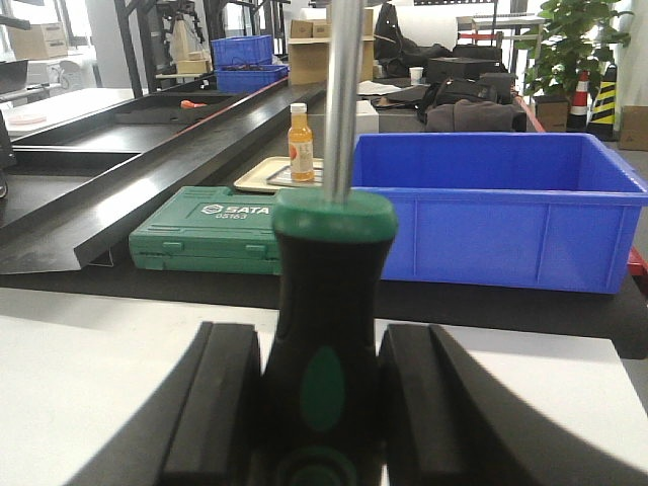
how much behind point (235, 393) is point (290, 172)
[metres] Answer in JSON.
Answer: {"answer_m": 1.289}
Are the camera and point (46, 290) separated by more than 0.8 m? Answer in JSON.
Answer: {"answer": true}
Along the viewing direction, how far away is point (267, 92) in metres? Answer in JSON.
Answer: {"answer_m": 2.463}
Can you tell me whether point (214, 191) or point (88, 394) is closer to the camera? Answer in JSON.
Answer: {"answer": "point (88, 394)"}
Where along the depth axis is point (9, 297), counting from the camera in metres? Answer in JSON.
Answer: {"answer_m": 0.947}
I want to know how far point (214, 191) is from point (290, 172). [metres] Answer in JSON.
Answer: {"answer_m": 0.337}
